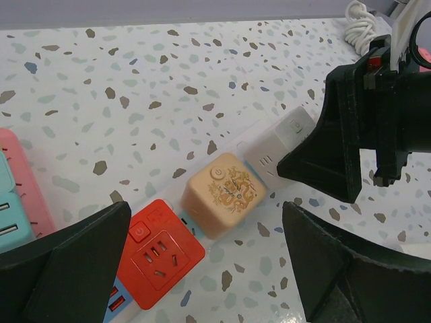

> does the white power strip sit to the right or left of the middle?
Right.
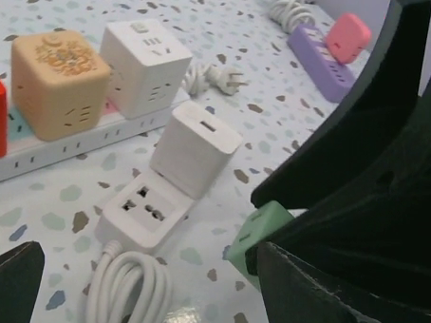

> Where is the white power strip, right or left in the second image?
Left.
